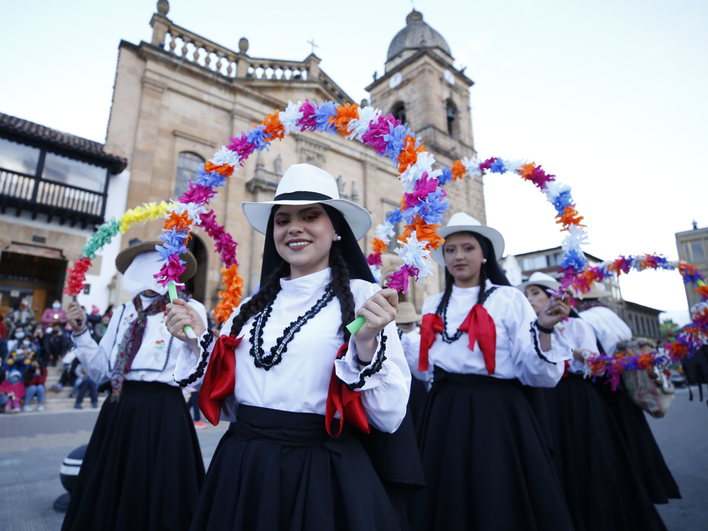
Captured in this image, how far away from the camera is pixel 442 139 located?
23518mm

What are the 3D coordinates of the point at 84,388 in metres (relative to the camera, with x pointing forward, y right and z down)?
(9.08, -6.13, 2.79)

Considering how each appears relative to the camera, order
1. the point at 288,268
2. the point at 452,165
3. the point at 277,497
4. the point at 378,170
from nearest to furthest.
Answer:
the point at 277,497 → the point at 288,268 → the point at 452,165 → the point at 378,170

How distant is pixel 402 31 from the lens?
27.5m

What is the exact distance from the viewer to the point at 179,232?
2354mm

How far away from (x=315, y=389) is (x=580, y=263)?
2167mm

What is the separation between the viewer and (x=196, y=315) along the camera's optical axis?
1.98m

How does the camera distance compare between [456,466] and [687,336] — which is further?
[687,336]

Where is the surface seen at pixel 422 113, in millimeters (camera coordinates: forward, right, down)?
(23994, 3864, -8743)

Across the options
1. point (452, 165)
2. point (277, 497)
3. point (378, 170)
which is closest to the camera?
point (277, 497)

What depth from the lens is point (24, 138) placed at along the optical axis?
11868 millimetres

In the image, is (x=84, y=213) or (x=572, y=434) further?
(x=84, y=213)

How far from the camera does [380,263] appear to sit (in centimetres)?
401

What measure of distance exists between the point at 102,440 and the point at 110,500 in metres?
0.42

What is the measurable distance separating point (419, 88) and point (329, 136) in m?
7.97

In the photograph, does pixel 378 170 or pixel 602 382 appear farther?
pixel 378 170

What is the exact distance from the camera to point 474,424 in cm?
274

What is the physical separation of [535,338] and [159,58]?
16.8m

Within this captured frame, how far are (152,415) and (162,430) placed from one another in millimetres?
126

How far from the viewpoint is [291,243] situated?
78.1 inches

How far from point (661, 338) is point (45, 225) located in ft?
157

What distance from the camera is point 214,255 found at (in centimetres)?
1523

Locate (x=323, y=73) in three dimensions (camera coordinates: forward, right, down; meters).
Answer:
(20.28, -1.53, -9.50)
